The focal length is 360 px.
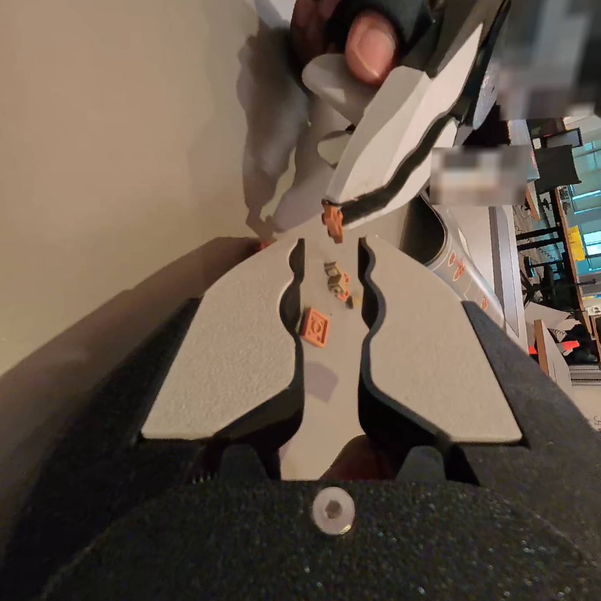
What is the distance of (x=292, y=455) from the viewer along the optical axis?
167 mm

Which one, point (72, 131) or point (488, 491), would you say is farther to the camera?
point (72, 131)

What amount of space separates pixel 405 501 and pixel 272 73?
0.691 ft

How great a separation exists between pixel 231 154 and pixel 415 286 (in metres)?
0.11

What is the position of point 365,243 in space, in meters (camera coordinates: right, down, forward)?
(0.023, -0.020, 0.117)

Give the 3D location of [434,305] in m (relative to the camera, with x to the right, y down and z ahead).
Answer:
(0.036, 0.001, 0.091)

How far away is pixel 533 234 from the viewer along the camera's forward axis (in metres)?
4.23

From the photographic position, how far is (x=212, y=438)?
2.63 inches

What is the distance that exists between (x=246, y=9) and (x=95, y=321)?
18.0 centimetres

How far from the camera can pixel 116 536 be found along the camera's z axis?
5.3 cm

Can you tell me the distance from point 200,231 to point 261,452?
0.10 m

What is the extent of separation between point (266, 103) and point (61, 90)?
0.10 meters

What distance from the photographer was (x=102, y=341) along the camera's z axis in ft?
0.38

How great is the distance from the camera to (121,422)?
7.0 centimetres

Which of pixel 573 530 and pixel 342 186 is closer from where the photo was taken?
pixel 573 530

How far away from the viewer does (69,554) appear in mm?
55

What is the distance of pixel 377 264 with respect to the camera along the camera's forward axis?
10.6 centimetres

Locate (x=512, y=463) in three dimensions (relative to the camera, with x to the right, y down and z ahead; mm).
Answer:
(36, 27, 60)

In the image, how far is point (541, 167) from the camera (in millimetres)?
2868

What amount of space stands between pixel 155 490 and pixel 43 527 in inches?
0.58
